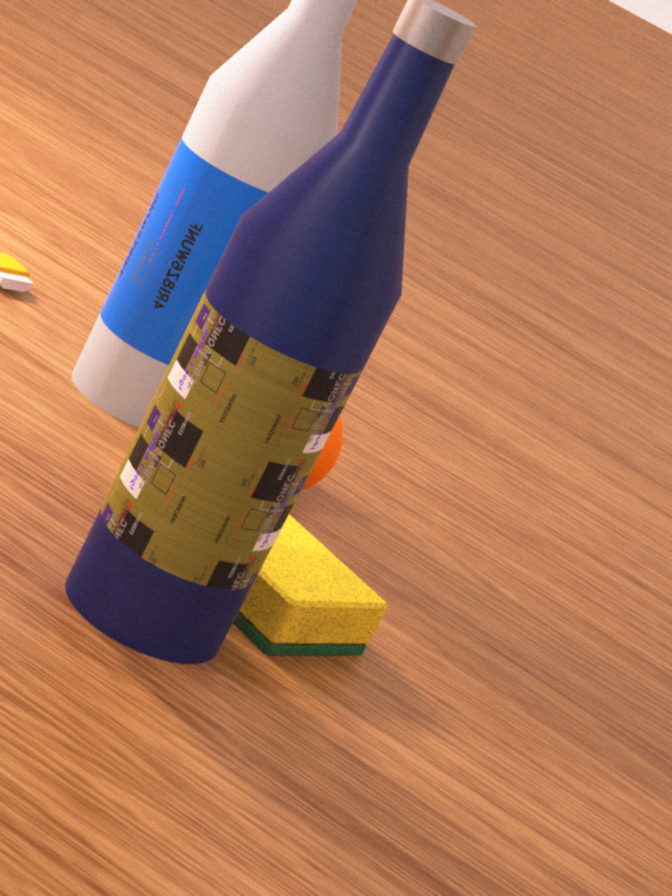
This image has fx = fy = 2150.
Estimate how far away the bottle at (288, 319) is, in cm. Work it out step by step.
Physical span ≈ 30.4 cm
Edge pixels: (125, 646), (445, 7)
Apparent span = √((445 - 125)² + (646 - 7)²) = 715 px
Depth = focal length · physical span / apparent span = 2150 · 30.4 / 715 = 91.4 cm
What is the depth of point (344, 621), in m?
1.017
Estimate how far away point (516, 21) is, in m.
4.048
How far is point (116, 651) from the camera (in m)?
0.927
